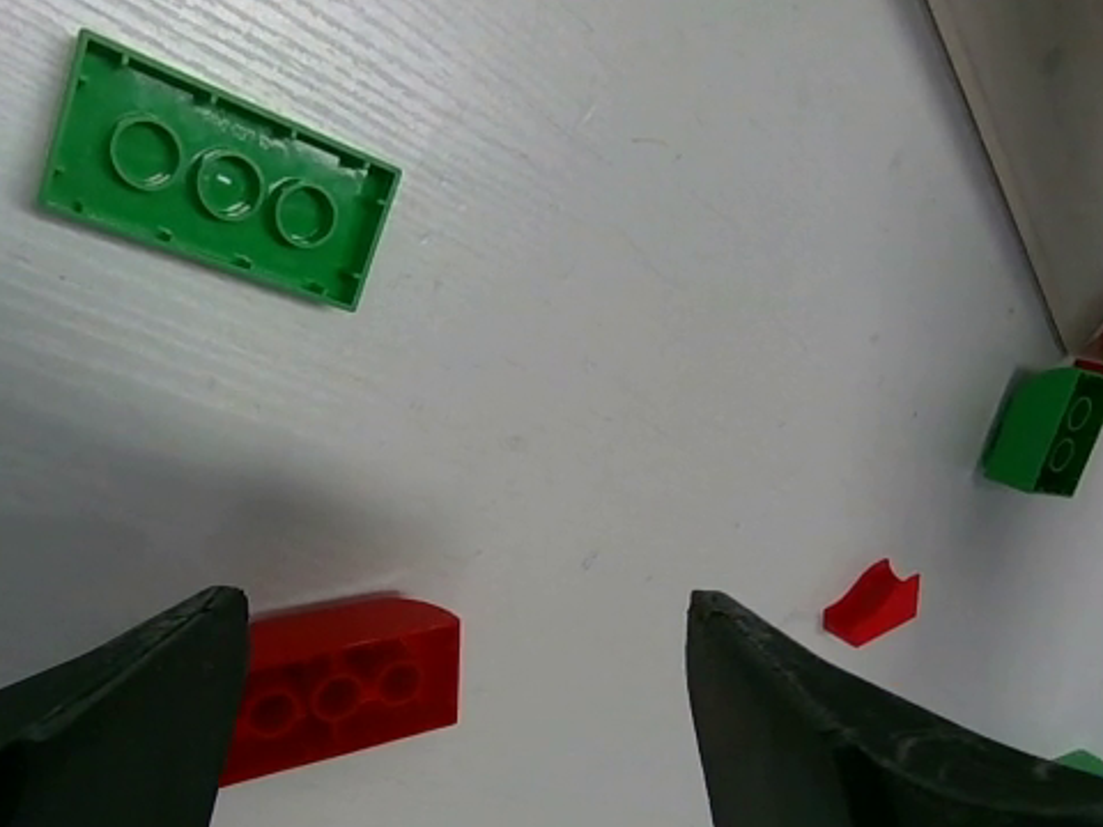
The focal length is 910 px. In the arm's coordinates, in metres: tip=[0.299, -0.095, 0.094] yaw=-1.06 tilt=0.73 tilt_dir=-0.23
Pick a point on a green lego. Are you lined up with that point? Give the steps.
Green lego: pixel (168, 164)
Going straight down, the gripper lands at: (298, 471)
Error right in the picture ≈ -0.023 m
Error up in the picture ≈ 0.069 m
Picture right, in the arm's axes = (cos(yaw), sin(yaw)) = (cos(-1.06), sin(-1.06)) = (0.489, -0.872)
Picture up, in the arm's axes = (-sin(yaw), cos(yaw)) = (0.872, 0.489)
Move = error right × picture right + error up × picture up = -0.023 × (0.489, -0.872) + 0.069 × (0.872, 0.489) = (0.049, 0.054) m
Target = tip + move = (0.299, -0.095) + (0.049, 0.054) = (0.348, -0.041) m
Length of the move = √(0.049² + 0.054²) = 0.073 m
Lined up (within 0.02 m)? 0.073 ≥ 0.02, so no
